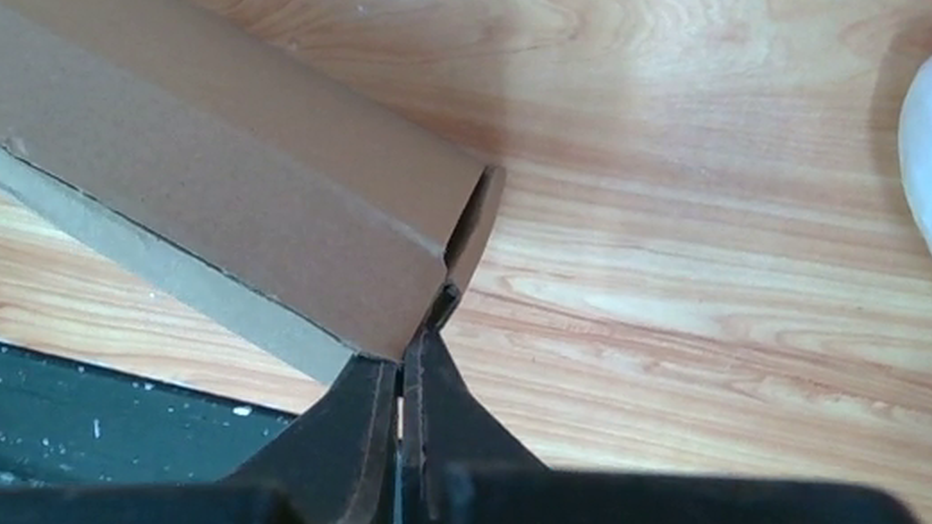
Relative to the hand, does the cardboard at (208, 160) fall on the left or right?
Left
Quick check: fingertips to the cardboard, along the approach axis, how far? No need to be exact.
About 1 inch
